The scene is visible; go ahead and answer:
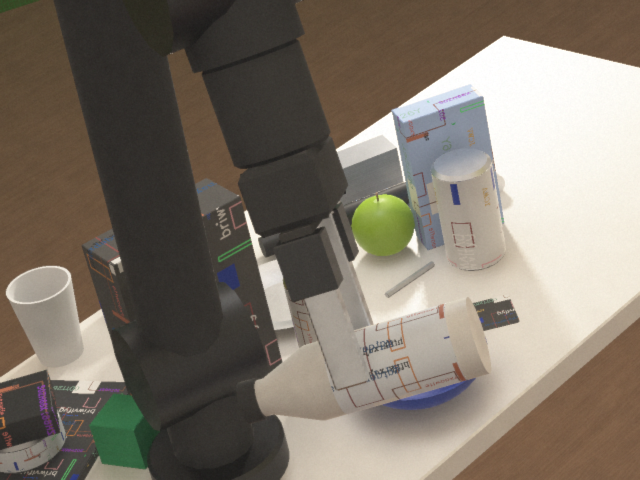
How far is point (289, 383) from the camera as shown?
121.5 centimetres

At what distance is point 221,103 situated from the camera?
1172mm

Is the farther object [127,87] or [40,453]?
[40,453]

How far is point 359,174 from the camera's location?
6.948 ft

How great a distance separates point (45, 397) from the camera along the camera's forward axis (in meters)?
1.778

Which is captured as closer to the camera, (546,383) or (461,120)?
(546,383)

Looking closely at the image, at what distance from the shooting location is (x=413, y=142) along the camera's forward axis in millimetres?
1936

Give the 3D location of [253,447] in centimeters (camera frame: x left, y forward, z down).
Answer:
(6.4, 170.8, 19.9)

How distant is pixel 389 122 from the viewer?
2280mm

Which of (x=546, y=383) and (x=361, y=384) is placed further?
(x=546, y=383)

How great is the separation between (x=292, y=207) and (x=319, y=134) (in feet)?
0.176

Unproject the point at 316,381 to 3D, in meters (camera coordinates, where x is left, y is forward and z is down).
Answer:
(0.002, 1.205, 0.096)

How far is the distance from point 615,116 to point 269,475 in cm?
73.8

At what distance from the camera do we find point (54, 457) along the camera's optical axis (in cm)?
179.9

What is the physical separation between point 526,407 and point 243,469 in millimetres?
294

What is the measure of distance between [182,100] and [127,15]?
320.1 centimetres

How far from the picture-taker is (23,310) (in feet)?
6.256
